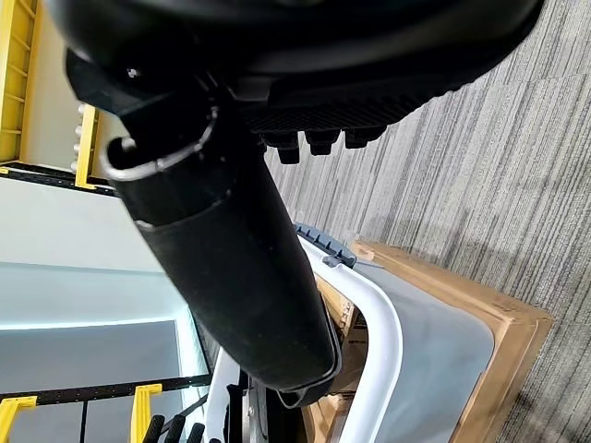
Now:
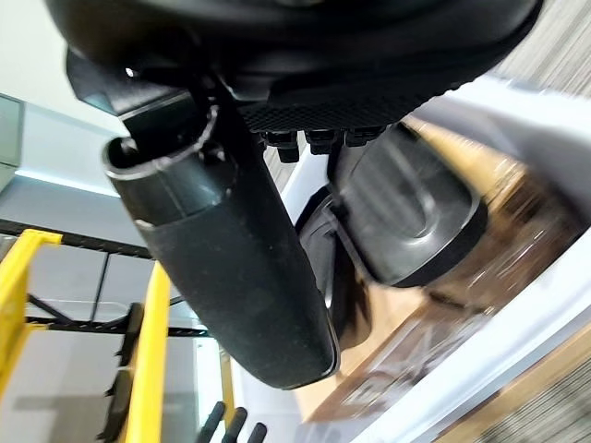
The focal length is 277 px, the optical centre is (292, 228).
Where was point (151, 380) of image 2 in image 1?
out of view
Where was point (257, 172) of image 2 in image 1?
on the gripper
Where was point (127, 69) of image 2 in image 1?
on the gripper
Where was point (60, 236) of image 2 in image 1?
[35, 397]
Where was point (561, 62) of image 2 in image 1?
[415, 158]
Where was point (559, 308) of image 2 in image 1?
[371, 415]
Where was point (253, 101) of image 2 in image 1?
on the gripper
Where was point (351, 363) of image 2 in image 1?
out of view
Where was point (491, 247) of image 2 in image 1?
[362, 351]
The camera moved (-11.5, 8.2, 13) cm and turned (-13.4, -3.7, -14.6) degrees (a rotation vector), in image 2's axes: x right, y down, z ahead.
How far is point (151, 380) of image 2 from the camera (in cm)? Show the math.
Match in image 1: out of view, so can't triangulate
Estimated depth: about 67.5 cm
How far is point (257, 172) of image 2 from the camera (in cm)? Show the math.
Match in image 1: it moves with the camera, so can't triangulate
Estimated depth: about 5.9 cm
